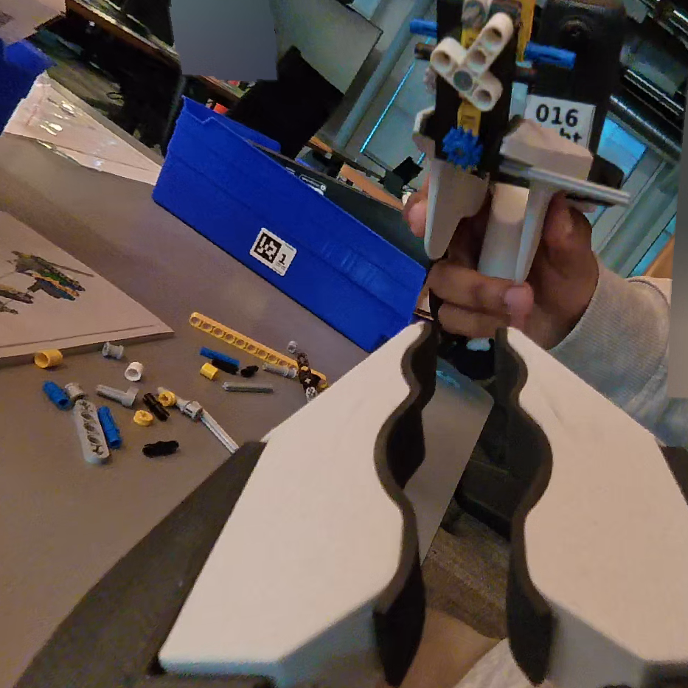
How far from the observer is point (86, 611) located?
0.075 metres

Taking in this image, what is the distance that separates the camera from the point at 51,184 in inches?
20.98

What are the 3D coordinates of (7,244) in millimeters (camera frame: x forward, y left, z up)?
(388, 177, 51)

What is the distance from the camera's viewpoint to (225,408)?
1.161 feet

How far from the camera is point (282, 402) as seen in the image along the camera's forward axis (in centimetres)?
39.8

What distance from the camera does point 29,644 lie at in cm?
18.1

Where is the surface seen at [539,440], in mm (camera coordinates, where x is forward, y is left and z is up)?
(92, -33, -16)

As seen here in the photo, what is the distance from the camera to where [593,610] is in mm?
62

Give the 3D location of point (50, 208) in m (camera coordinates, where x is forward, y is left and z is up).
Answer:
(0.485, 0.194, 0.090)

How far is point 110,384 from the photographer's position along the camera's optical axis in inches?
12.55

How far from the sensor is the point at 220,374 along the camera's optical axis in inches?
15.26

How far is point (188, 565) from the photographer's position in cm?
7.8
